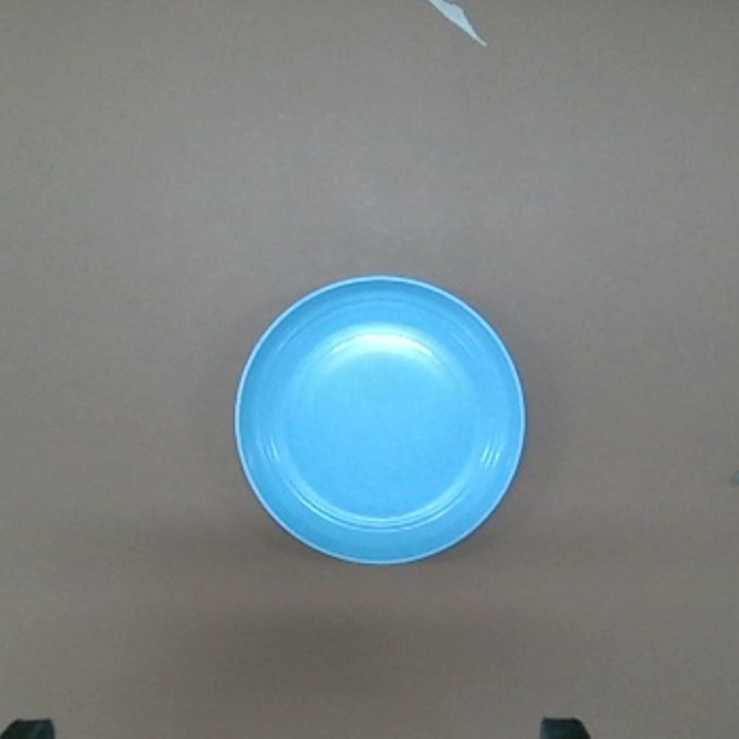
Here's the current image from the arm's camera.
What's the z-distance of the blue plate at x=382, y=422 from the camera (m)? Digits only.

0.579

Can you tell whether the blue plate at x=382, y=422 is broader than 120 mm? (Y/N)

Y.

